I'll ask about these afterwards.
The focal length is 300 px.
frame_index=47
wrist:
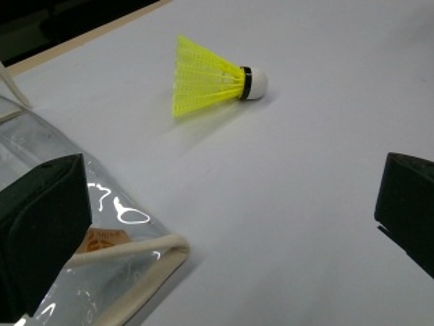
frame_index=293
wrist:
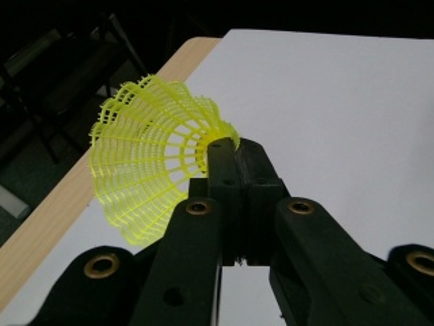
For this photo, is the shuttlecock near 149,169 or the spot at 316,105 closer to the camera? shuttlecock near 149,169
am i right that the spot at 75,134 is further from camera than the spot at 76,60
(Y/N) Y
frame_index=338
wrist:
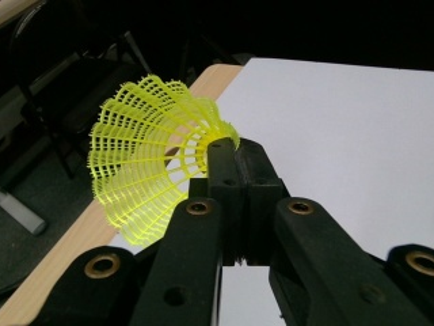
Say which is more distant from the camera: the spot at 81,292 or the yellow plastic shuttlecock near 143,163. yellow plastic shuttlecock near 143,163
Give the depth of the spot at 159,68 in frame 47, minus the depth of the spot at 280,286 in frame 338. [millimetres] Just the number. 236
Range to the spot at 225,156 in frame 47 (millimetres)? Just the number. 211
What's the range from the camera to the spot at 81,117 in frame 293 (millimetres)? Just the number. 1555
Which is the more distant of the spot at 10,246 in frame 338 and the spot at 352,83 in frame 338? spot at 10,246 in frame 338
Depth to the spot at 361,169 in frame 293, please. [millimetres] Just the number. 312
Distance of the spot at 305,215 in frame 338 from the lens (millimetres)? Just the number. 73
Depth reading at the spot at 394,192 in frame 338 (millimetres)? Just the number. 326
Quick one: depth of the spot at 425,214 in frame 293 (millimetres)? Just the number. 270
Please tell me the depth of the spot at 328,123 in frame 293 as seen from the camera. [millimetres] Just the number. 359
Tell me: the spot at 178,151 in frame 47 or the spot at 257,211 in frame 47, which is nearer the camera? spot at 257,211 in frame 47
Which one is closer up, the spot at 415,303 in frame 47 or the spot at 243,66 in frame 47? spot at 415,303 in frame 47
